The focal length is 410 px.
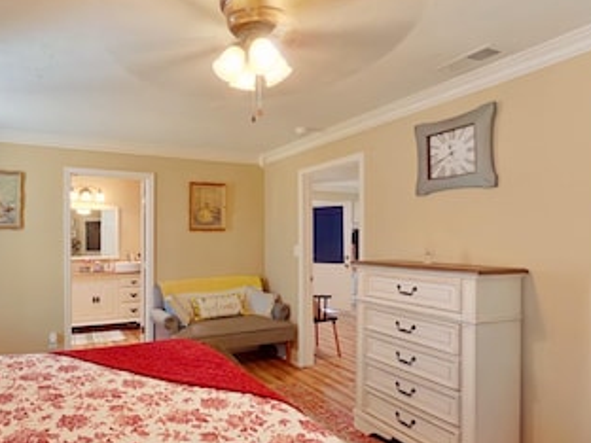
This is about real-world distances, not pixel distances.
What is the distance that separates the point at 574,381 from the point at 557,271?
540mm

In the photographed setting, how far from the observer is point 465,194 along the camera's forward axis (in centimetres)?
290

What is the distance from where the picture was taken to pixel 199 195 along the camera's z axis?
4.49 meters

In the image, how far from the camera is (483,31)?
2261mm

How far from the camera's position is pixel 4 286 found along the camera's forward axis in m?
3.22

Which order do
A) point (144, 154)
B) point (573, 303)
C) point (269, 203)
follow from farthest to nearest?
point (269, 203) > point (144, 154) > point (573, 303)

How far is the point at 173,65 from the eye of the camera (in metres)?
2.20

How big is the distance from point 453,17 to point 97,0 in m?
1.54

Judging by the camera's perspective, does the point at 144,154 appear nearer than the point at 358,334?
No

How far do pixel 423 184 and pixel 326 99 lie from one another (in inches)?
34.4

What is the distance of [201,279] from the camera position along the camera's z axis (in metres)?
4.43

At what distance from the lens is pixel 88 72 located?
220 cm

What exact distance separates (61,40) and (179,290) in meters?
2.86

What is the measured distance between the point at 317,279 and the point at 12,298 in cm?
506

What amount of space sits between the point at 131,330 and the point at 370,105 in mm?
4261

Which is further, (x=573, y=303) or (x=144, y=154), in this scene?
(x=144, y=154)

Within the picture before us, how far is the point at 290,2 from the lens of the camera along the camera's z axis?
172 centimetres

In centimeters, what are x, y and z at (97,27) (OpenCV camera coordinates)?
(-92, -89, 174)

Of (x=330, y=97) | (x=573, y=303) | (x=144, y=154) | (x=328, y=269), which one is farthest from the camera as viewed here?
(x=328, y=269)

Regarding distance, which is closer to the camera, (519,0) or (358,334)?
(519,0)

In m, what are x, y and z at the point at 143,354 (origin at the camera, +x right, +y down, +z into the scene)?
(-0.76, 0.65, 1.85)

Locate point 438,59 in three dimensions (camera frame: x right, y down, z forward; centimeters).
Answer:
(70, -87, 253)

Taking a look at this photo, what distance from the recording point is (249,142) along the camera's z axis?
4.27 meters
